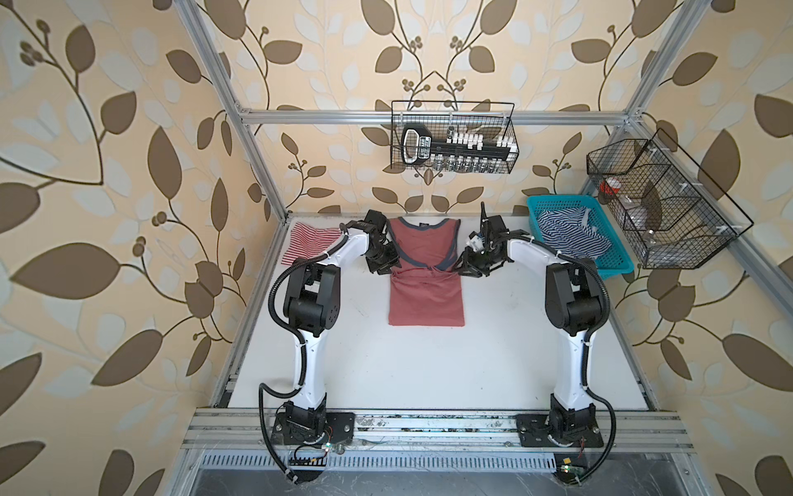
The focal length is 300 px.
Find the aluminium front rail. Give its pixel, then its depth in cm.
(239, 430), 77.0 cm
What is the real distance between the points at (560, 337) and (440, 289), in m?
0.436
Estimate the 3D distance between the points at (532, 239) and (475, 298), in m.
0.341
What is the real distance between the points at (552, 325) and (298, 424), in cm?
58.4
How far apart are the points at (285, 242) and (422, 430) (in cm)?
79.6
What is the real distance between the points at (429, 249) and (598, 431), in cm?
69.6
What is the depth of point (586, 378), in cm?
61.7
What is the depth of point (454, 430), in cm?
76.5
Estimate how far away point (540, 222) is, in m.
1.148
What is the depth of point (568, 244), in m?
1.097
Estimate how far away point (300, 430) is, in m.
0.691
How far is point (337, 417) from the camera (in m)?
0.768
